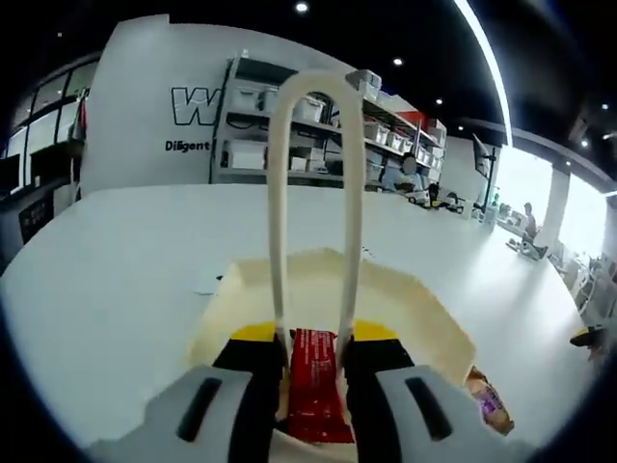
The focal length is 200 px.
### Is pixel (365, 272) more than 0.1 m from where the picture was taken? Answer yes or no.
yes

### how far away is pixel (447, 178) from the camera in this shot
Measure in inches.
161.9 in

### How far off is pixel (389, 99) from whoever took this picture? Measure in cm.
228.4 cm

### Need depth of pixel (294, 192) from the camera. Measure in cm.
72.4 cm

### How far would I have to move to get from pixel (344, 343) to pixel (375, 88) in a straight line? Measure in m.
2.907 m

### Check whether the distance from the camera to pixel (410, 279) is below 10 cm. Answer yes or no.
no

